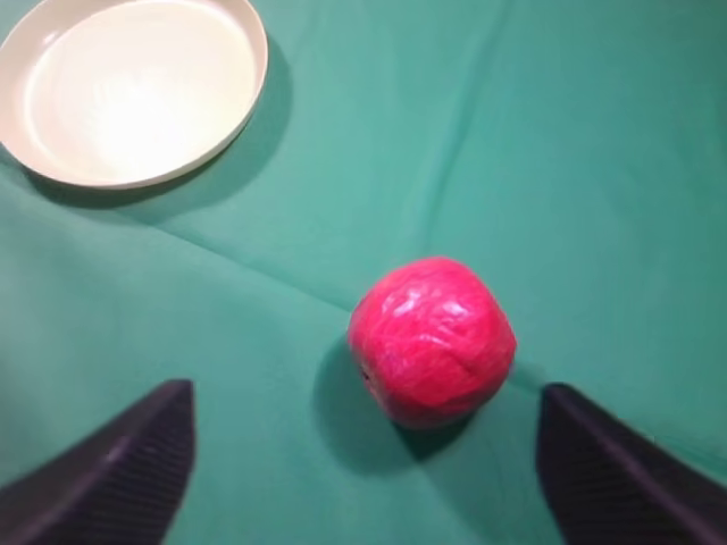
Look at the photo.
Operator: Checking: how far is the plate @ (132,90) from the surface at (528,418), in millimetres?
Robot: About 361 mm apart.
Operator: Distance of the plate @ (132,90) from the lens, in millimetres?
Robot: The plate @ (132,90) sits about 426 mm away.
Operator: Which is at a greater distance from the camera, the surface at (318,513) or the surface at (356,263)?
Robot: I think the surface at (356,263).
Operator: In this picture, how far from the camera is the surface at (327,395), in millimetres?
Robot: The camera is 322 mm from the surface at (327,395).
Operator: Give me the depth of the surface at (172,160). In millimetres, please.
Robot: Roughly 396 mm.
